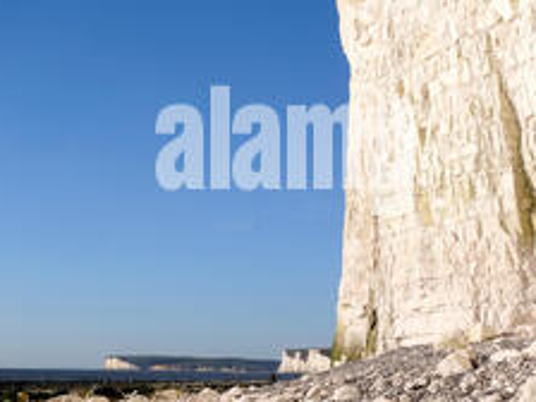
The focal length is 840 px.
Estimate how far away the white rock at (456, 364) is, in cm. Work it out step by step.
Endpoints: (436, 368), (472, 361)
True size ≈ 36.8 cm
Apparent size = sqrt((472 - 436)^2 + (368 - 361)^2) = 37 px
Distance from the camera = focal length * true size / apparent size = 840 * 36.8 / 37 = 835.5 cm
